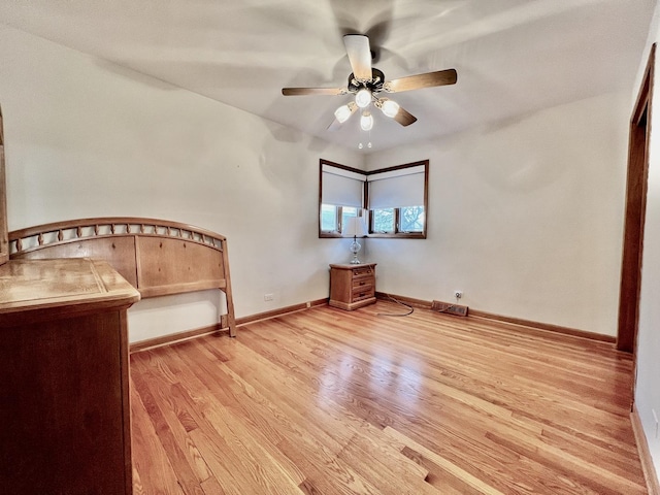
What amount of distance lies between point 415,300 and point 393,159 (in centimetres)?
222

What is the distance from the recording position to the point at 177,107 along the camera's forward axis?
2.53 meters

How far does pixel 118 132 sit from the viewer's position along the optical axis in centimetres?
223

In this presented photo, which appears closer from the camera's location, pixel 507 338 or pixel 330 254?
pixel 507 338

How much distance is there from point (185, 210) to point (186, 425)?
1.88m

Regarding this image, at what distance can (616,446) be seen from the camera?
131 cm

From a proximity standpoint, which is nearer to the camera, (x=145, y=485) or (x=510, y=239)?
(x=145, y=485)

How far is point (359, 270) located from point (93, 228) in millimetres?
2974

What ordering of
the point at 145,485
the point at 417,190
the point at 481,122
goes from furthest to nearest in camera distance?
the point at 417,190, the point at 481,122, the point at 145,485

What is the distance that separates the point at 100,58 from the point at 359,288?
3.58 metres

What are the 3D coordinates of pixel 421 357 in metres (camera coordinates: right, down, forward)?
(0.78, 0.94, 2.28)

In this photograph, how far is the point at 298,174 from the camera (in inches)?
141

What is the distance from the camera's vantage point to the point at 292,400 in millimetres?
1663

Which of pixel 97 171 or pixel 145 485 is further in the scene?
pixel 97 171

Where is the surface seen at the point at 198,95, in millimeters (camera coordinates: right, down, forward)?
(-1318, -1525, 2660)

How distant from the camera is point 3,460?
61 cm

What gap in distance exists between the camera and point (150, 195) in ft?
7.91

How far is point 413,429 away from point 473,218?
2.77 metres

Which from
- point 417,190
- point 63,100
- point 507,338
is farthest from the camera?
point 417,190

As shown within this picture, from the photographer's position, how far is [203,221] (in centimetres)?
274

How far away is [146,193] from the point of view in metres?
2.39

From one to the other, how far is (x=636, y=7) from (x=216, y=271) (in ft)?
11.8

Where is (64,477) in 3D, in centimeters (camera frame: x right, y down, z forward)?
(-68, 59, 68)
